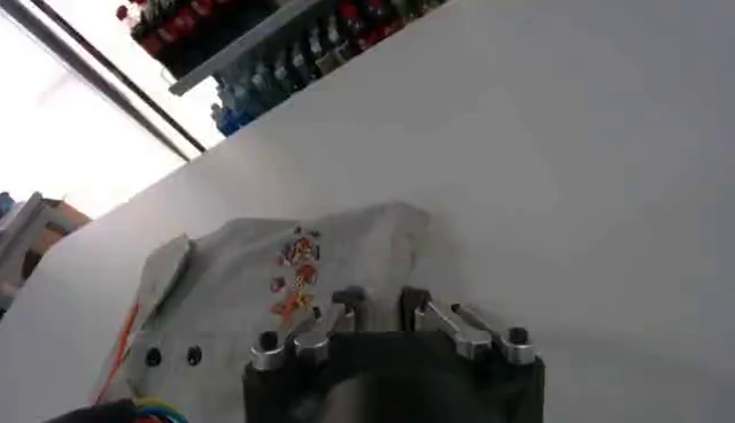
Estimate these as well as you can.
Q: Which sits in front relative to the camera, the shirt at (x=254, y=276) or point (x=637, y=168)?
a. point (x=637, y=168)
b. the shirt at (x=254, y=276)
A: a
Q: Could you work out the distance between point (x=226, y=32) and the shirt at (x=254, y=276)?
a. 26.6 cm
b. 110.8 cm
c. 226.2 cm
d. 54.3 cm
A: b
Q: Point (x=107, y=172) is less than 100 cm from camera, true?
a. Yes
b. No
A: b
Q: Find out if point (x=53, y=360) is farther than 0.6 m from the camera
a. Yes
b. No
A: b
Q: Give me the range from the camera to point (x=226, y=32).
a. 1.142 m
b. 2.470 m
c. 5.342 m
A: a
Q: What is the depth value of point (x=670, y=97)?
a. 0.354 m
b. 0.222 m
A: b
